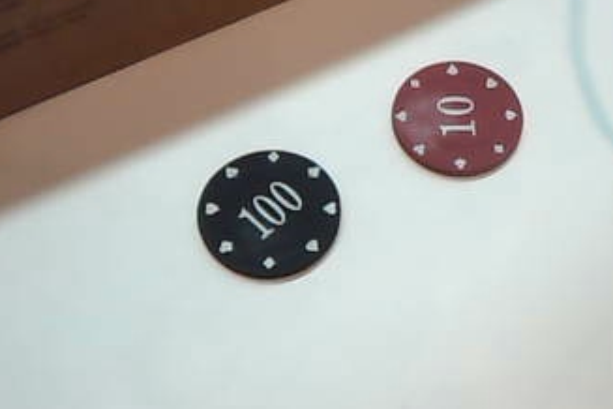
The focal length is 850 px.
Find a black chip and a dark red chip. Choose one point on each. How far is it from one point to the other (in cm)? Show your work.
Black chip: pixel (270, 203), depth ~ 23.2 cm
Dark red chip: pixel (458, 113), depth ~ 24.8 cm
Offset in the image plane ~ 5.9 cm
Depth offset = 24.8 - 23.2 = 1.6 cm
Straight-line distance = sqrt(offset in the image plane**2 + depth offset**2) = sqrt(5.9**2 + 1.6**2) = 6.1 cm
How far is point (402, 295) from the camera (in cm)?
22.4
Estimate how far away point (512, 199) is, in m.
0.24
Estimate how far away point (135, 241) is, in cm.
22.6
